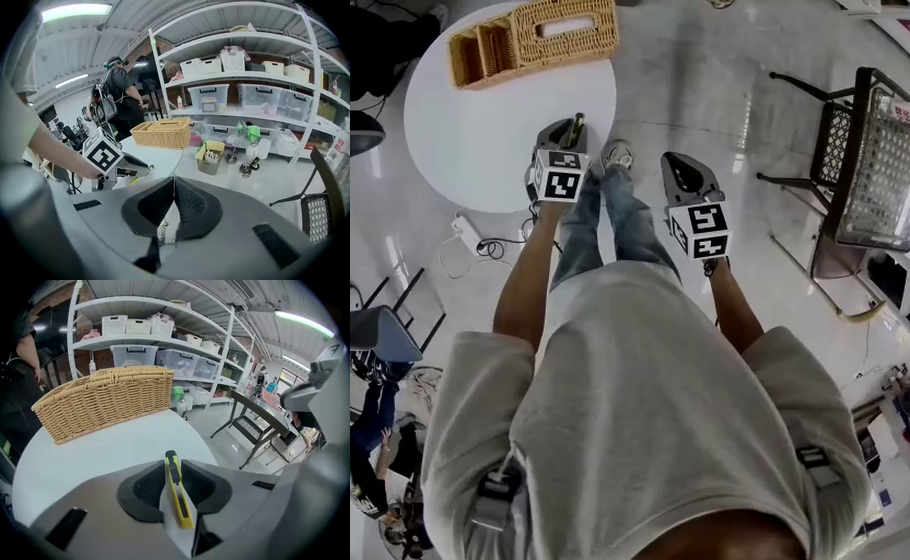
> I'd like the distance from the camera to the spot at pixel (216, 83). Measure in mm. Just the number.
1181
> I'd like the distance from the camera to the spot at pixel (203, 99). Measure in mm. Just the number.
828
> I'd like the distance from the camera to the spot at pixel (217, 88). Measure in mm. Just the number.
683
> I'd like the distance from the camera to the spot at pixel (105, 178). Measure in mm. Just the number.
155
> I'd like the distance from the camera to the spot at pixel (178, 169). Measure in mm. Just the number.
1094
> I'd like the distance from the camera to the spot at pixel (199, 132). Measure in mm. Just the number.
1164
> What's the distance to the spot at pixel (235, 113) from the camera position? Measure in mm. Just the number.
784
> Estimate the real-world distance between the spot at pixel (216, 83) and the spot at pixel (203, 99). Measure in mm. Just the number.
750
